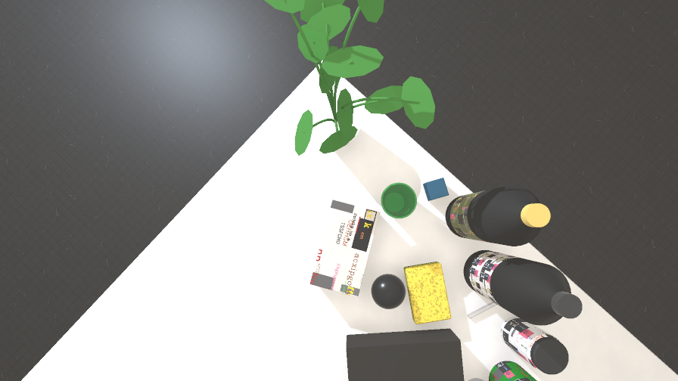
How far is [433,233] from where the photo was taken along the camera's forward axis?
802mm

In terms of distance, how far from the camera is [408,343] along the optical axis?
71.3 centimetres

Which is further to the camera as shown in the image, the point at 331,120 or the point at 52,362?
the point at 52,362

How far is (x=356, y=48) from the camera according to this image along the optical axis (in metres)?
0.503

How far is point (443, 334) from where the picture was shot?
75.0 centimetres

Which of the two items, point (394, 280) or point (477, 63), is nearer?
point (394, 280)

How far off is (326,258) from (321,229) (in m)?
0.082

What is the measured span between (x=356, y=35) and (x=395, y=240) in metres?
0.951

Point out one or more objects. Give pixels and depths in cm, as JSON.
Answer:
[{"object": "bottle", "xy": [522, 286], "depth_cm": 54.4}, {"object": "cube", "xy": [436, 189], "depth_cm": 77.2}, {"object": "ball", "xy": [388, 291], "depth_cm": 73.2}]

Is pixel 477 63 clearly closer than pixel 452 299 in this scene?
No

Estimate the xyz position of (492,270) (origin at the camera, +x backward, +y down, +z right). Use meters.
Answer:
(-0.646, 0.131, 0.251)

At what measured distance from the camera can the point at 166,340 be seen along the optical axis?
2.649ft

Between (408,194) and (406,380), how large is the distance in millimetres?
338

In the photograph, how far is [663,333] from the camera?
1.351 metres

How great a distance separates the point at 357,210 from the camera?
75.2cm

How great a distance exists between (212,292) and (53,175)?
1.081 m

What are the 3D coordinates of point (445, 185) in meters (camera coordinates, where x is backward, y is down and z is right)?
(-0.772, -0.010, 0.208)

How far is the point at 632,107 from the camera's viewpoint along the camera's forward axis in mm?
1410
